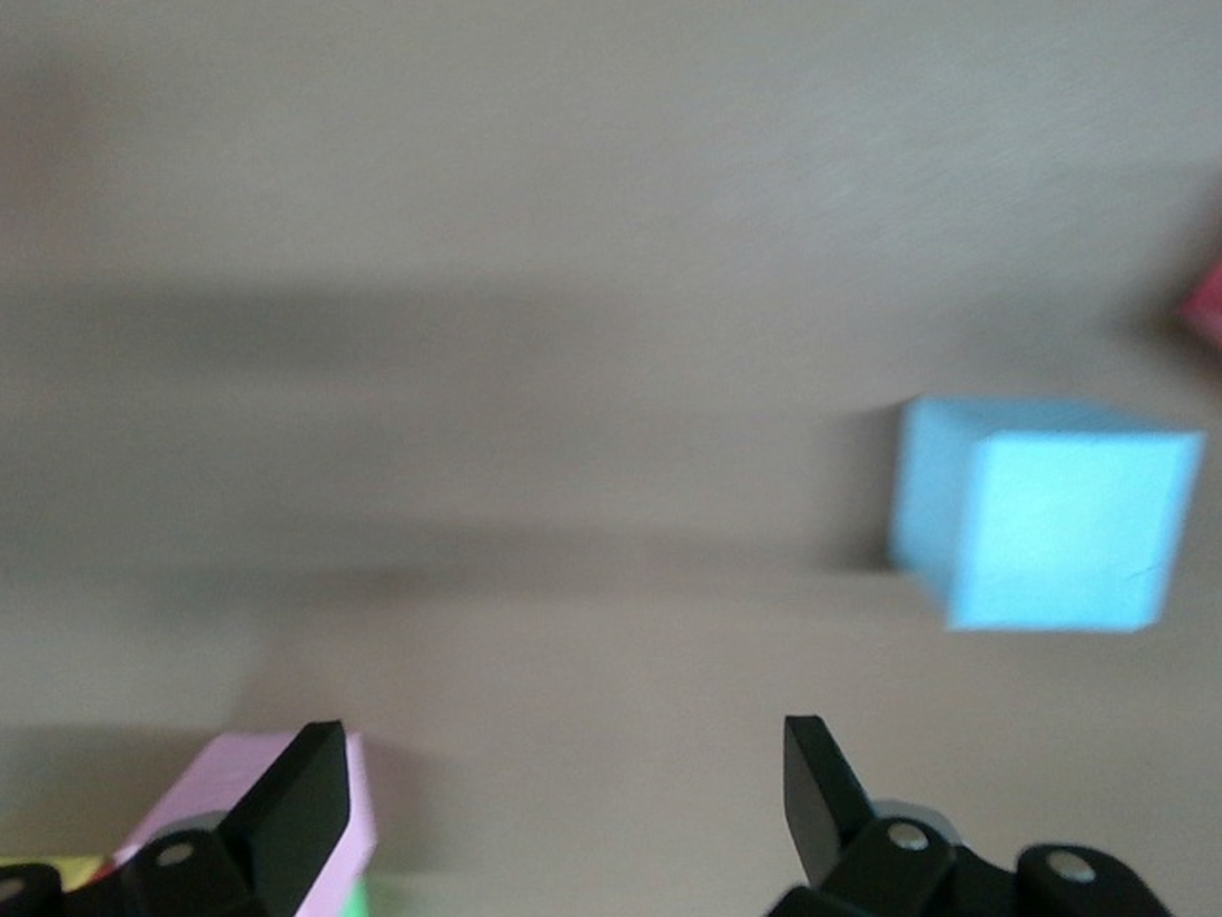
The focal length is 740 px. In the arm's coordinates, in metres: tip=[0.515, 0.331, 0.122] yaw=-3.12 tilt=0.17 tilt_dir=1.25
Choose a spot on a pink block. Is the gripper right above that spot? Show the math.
Pink block: at (235, 759)
Where the gripper would land: (602, 530)
Error right in the image ≈ -0.148 m
Error up in the image ≈ -0.093 m
Image right, in the arm's axes = (cos(yaw), sin(yaw)) = (cos(-3.12), sin(-3.12)) = (-1.000, -0.022)
Image up, in the arm's axes = (-sin(yaw), cos(yaw)) = (0.022, -1.000)
Move = error right × image right + error up × image up = -0.148 × (-1.000, -0.022) + (-0.093) × (0.022, -1.000) = (0.146, 0.096) m
New position = tip + move = (0.515, 0.331) + (0.146, 0.096) = (0.661, 0.427) m
Distance to move = √(0.146² + 0.096²) = 0.175 m
Lined up (within 0.02 m)? 0.175 ≥ 0.02, so no
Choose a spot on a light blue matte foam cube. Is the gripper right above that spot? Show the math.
Light blue matte foam cube: at (1041, 511)
Where the gripper would land: (602, 530)
Error right in the image ≈ 0.134 m
Error up in the image ≈ 0.028 m
Image right, in the arm's axes = (cos(yaw), sin(yaw)) = (cos(-3.12), sin(-3.12)) = (-1.000, -0.022)
Image up, in the arm's axes = (-sin(yaw), cos(yaw)) = (0.022, -1.000)
Move = error right × image right + error up × image up = 0.134 × (-1.000, -0.022) + 0.028 × (0.022, -1.000) = (-0.133, -0.031) m
New position = tip + move = (0.515, 0.331) + (-0.133, -0.031) = (0.382, 0.300) m
Distance to move = √((-0.133)² + (-0.031)²) = 0.137 m
Lined up (within 0.02 m)? 0.137 ≥ 0.02, so no
